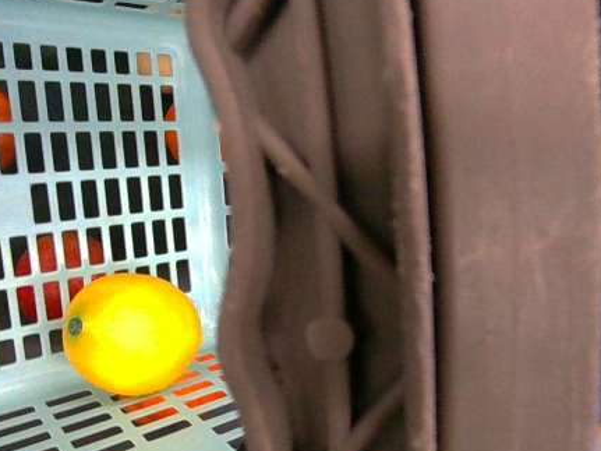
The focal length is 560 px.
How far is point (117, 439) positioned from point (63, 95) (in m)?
0.182

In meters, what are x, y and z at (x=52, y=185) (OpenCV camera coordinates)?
(-0.133, -0.022, 0.298)

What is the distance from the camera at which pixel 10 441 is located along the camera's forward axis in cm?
26.0

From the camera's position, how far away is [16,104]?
0.288m

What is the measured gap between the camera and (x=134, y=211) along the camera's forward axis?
1.087ft

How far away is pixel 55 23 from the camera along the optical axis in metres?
0.293

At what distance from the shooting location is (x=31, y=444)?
0.258 m

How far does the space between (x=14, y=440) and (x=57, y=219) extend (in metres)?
0.114

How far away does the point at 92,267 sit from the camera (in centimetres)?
31.0

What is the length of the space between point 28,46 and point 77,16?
0.031m

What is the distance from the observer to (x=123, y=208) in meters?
0.324

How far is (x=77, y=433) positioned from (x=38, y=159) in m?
0.145

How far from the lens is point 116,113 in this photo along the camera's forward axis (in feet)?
1.046

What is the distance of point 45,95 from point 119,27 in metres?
0.056

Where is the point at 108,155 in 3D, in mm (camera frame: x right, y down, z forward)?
(-112, -40, 324)

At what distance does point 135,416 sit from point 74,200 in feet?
0.405

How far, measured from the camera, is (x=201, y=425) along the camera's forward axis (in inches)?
10.67

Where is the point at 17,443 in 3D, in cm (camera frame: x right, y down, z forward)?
(-13.7, 10.5, 26.0)
